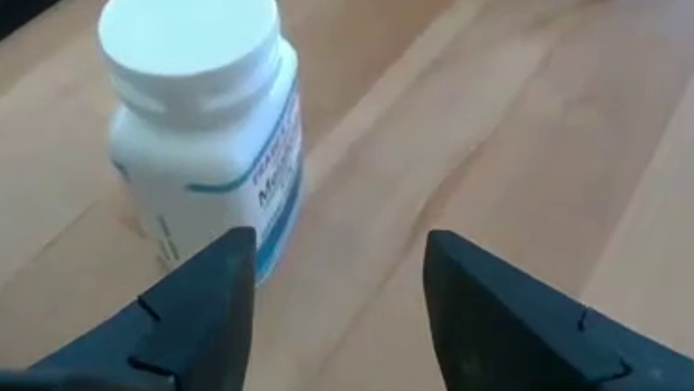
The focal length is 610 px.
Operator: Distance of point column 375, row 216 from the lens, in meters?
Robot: Maybe 0.200 m.
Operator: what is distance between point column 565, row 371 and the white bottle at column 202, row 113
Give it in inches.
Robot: It's about 3.5 in.
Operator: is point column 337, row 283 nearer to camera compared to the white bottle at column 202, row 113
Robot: nope
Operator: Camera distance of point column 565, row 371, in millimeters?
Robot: 65 mm or so.
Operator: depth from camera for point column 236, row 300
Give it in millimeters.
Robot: The depth is 83 mm.
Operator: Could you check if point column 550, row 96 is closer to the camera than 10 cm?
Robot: nope
